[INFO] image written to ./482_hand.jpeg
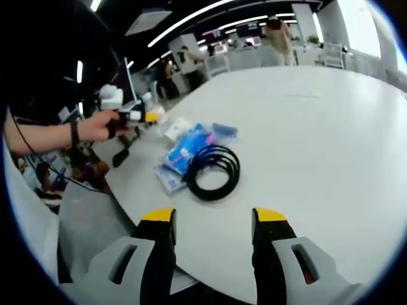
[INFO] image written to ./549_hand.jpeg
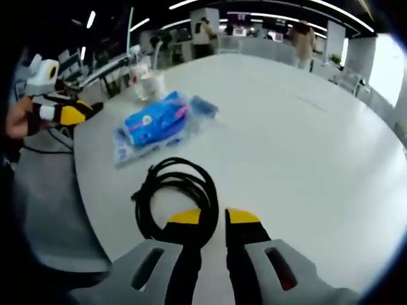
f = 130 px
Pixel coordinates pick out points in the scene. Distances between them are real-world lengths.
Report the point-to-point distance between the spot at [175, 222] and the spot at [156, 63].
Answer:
162.5 centimeters
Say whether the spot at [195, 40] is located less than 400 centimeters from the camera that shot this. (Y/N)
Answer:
Y
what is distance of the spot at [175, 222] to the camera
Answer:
7.8 centimeters
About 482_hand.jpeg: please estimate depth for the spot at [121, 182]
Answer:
37.2 centimeters
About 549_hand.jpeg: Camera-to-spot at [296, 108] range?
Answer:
29.2 centimeters
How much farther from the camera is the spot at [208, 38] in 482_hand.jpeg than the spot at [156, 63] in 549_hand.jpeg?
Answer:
158.3 centimeters
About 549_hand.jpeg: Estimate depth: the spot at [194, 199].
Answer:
16.1 centimeters
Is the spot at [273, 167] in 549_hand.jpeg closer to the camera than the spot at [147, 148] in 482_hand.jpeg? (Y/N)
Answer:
Y
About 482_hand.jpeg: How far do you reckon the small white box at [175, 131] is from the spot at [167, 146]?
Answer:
7.1 centimeters
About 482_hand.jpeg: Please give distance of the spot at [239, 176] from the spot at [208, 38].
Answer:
399.4 centimeters
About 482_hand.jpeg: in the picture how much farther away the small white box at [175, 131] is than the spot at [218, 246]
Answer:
22.1 centimeters
